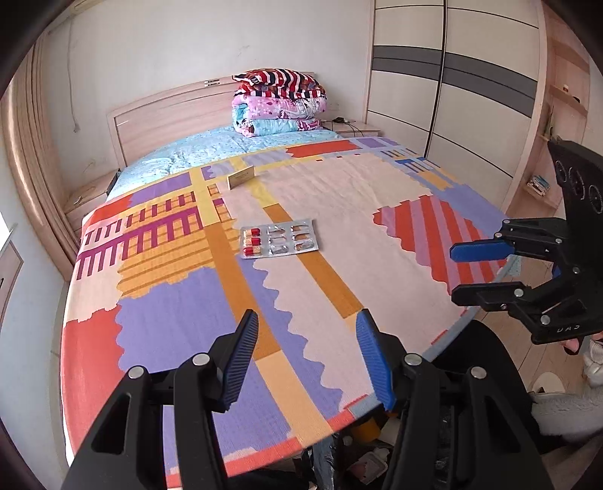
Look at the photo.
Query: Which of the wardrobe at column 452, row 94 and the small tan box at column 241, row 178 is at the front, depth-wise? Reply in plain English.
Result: In this photo, of the wardrobe at column 452, row 94 and the small tan box at column 241, row 178, the one closer to the camera is the small tan box.
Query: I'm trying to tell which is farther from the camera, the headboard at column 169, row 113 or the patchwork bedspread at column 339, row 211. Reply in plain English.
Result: In this photo, of the headboard at column 169, row 113 and the patchwork bedspread at column 339, row 211, the more distant one is the headboard.
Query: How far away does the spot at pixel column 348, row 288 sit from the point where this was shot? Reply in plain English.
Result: Seen from the camera, the spot at pixel column 348, row 288 lies at a depth of 23.1 cm.
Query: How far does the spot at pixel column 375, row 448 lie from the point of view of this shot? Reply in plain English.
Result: From the lens, the spot at pixel column 375, row 448 is about 29.9 cm away.
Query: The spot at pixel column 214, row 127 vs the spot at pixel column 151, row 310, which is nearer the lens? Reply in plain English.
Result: In the depth comparison of the spot at pixel column 214, row 127 and the spot at pixel column 151, row 310, the closer one is the spot at pixel column 151, row 310.
